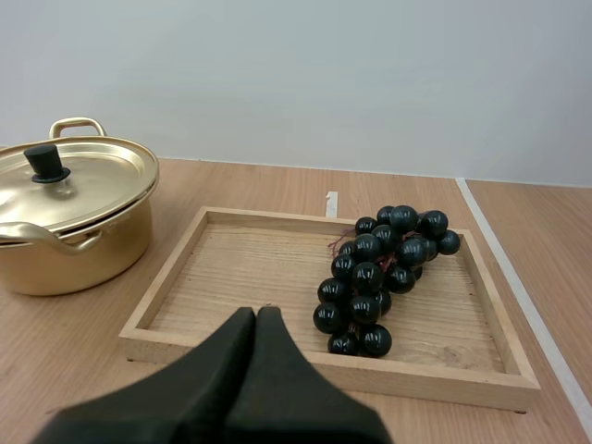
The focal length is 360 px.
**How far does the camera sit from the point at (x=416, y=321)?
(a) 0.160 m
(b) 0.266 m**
b

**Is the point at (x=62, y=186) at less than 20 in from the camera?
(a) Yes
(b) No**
a

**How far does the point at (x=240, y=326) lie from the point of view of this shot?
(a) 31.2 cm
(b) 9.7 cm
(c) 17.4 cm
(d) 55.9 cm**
b

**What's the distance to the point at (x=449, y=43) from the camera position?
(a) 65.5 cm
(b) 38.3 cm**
b

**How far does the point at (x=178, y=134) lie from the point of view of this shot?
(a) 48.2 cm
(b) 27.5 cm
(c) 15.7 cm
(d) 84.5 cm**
a

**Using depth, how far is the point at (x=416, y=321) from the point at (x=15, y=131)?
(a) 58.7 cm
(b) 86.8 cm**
a

